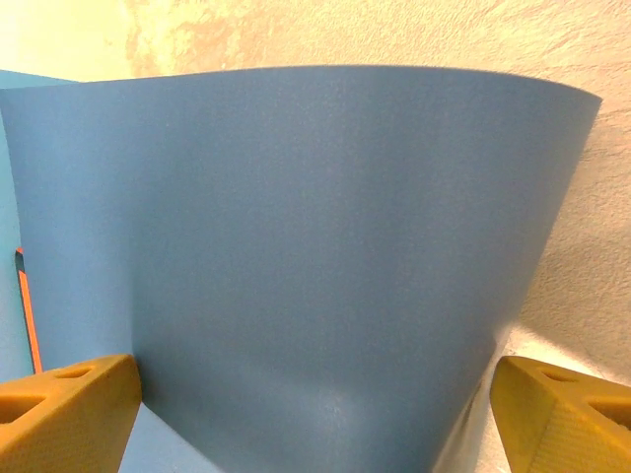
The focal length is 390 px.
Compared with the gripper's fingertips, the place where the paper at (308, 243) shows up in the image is higher.
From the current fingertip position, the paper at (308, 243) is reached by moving 0 centimetres left, 5 centimetres up and 2 centimetres back.
